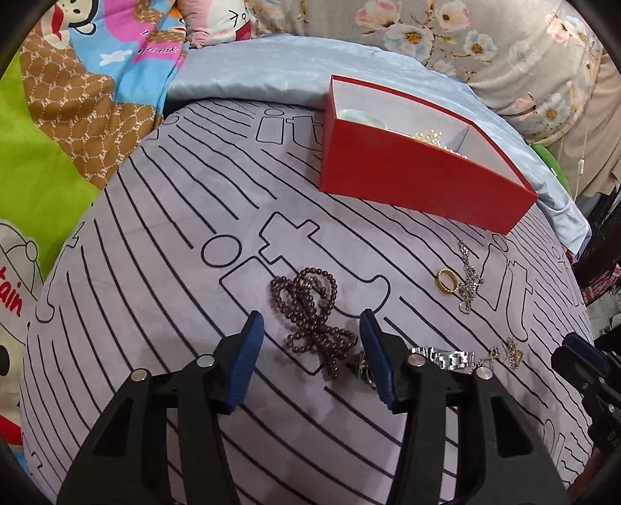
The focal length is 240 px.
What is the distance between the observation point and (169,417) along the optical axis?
0.274ft

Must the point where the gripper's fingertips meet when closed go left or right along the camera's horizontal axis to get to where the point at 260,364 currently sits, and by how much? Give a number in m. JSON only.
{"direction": "left", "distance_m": 0.025}

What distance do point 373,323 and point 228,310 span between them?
0.250ft

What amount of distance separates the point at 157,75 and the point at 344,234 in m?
0.389

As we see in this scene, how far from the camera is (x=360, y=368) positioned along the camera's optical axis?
0.380 ft

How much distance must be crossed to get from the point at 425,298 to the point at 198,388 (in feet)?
0.476

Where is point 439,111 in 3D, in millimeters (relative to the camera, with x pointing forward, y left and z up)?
(268, -187, 205)

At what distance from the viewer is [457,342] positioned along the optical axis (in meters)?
0.133

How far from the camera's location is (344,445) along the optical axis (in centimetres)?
9.1

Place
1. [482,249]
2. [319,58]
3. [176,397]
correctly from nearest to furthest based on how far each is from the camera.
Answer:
1. [176,397]
2. [482,249]
3. [319,58]

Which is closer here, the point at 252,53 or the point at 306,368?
the point at 306,368

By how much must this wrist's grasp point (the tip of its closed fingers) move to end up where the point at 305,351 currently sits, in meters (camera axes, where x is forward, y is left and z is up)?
(-0.012, 0.003, -0.017)

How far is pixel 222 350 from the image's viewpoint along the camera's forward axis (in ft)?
0.271

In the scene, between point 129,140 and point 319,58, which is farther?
point 319,58

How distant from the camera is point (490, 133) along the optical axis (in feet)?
1.280

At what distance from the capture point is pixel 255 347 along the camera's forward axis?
0.328 ft

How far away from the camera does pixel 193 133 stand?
0.226 m

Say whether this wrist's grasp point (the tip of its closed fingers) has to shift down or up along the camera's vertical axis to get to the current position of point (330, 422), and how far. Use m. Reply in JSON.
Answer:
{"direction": "down", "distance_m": 0.051}

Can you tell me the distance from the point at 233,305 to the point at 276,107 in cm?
28.7

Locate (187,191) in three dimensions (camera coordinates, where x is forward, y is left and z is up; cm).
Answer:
(16.9, 9.9, 4.9)

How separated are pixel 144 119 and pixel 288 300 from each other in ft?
1.084

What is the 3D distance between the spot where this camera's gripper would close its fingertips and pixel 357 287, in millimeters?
36

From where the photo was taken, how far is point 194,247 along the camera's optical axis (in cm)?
14.1

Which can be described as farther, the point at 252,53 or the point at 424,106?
the point at 252,53

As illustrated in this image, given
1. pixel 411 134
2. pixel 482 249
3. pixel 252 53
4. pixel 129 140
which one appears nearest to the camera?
pixel 482 249

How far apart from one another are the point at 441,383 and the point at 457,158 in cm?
16.1

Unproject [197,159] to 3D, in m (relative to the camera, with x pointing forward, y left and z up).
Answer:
(0.196, 0.107, 0.088)
